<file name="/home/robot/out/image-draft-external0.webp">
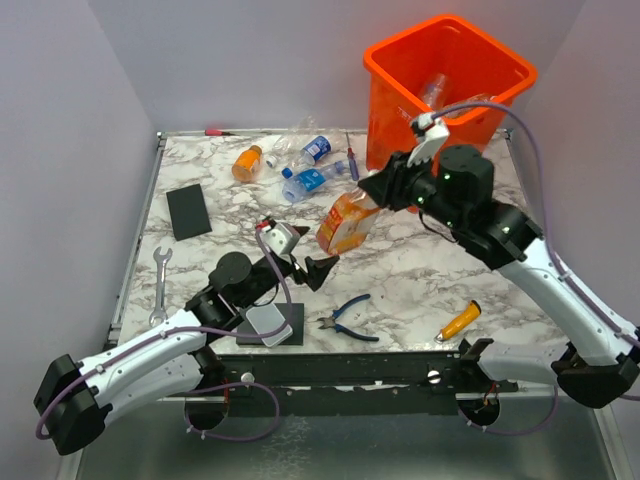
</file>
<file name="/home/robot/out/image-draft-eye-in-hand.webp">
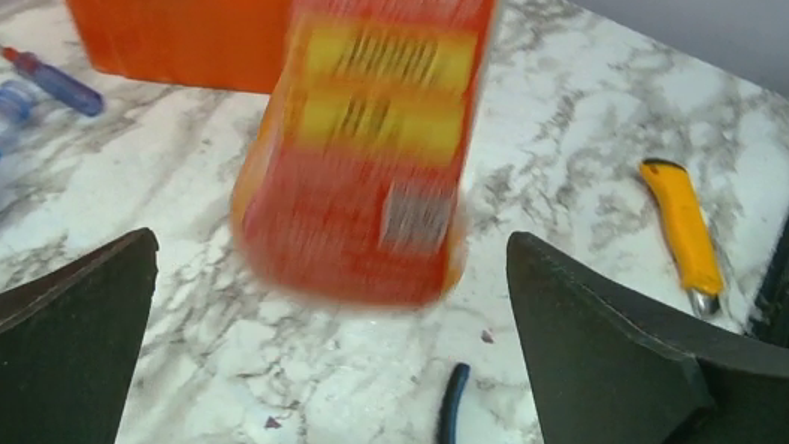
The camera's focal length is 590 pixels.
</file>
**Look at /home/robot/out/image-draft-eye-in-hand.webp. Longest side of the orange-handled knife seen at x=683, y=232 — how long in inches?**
5.2

